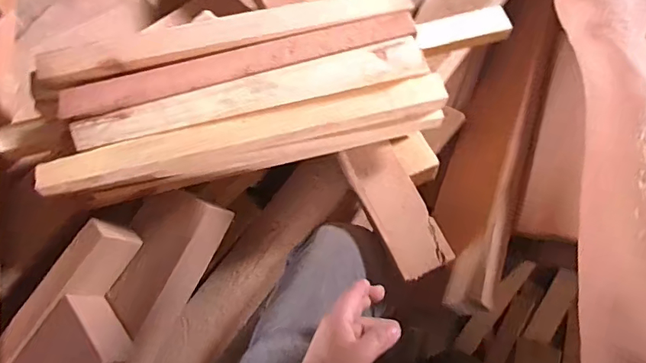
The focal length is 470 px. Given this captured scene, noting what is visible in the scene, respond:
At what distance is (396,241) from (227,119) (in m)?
0.279

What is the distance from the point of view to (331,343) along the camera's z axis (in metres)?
0.466

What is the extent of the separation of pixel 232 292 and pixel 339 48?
0.392 meters

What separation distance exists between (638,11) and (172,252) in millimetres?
565

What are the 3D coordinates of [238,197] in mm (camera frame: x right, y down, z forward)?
(-145, 27, 805)

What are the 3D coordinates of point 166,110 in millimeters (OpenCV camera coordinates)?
(-194, -88, 579)

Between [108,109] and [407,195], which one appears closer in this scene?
[108,109]

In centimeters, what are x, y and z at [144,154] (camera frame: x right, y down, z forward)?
(-22.0, -3.3, 57.7)

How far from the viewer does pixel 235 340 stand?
68.1 cm

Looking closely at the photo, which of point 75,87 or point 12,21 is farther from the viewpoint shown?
point 12,21

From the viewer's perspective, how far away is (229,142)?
0.593m

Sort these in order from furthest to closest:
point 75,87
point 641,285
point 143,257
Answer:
1. point 143,257
2. point 75,87
3. point 641,285

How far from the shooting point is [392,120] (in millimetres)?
616

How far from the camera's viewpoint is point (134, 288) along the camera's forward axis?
25.06 inches

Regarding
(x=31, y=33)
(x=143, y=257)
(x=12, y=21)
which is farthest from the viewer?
(x=31, y=33)

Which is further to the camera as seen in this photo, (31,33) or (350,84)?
(31,33)

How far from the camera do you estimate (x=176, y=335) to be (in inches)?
26.95

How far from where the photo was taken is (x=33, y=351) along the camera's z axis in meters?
0.608

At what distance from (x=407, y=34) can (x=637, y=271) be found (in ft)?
1.368

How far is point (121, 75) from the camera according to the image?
0.582 m

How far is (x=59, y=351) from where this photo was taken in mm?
589

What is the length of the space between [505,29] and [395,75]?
0.192 m

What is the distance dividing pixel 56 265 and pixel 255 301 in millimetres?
274
